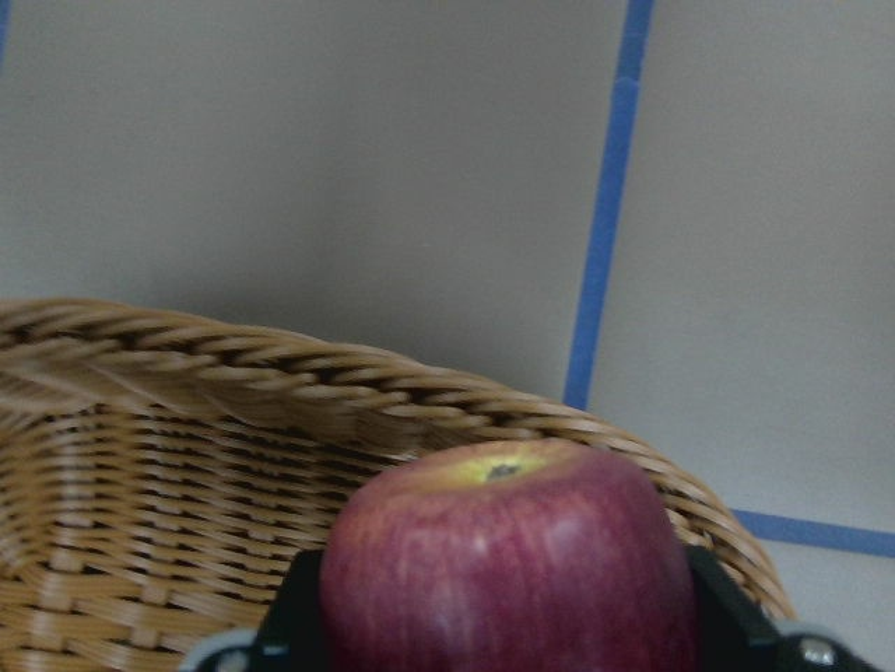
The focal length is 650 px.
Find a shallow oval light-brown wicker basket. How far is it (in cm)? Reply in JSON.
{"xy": [154, 422], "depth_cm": 21.9}
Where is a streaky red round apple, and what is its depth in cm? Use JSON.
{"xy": [506, 559], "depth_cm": 13.0}
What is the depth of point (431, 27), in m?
0.245
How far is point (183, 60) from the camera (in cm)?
23.9
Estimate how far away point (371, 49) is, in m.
0.244
